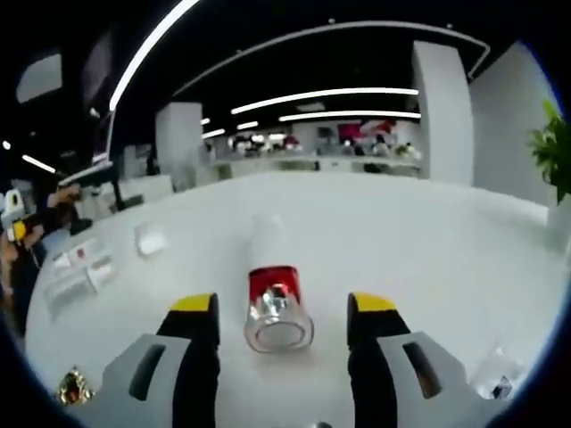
Query: how much deeper in the frame is the white jar near (150, 241) than pixel (293, 366)
Result: The white jar near (150, 241) is farther by 5.1 in.
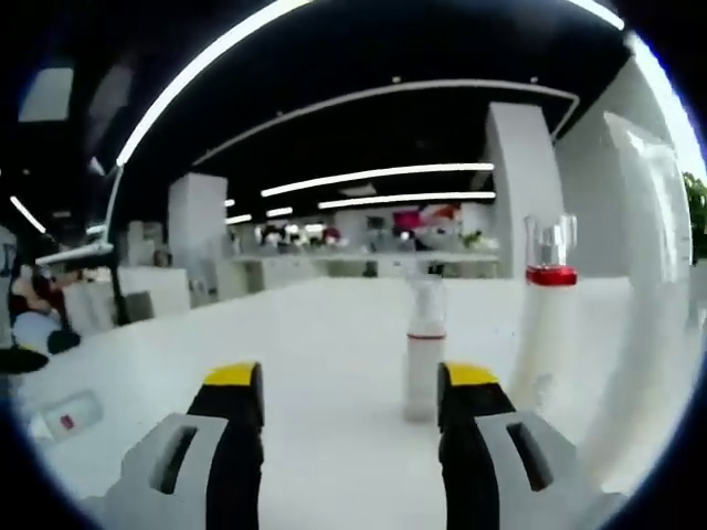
Query: how much deeper in the frame is pixel (263, 75) than the taller red-banded bottle near (546, 331)
Result: Pixel (263, 75) is farther by 68.4 in.
